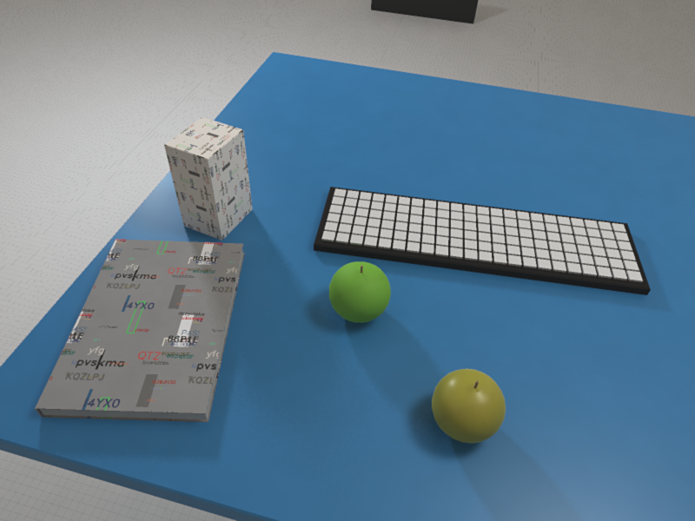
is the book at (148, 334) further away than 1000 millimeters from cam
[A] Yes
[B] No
B
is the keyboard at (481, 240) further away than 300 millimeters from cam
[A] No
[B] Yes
B
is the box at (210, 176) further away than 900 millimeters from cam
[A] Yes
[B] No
B
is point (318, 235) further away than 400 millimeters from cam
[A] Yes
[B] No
A
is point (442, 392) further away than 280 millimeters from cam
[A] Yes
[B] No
A
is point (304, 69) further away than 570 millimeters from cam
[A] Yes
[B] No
A
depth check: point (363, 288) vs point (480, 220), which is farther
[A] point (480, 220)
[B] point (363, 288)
A
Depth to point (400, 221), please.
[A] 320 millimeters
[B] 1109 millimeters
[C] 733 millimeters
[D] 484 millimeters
C
